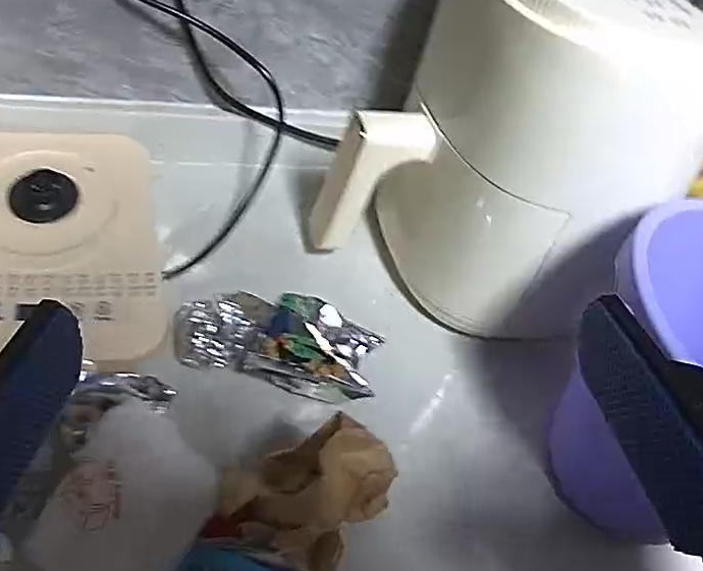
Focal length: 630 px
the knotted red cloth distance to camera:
Not in frame
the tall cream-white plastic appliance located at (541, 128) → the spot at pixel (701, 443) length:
29.6 centimeters
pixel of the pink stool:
Not in this picture
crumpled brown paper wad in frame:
Yes
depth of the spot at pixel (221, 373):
40.0 centimeters
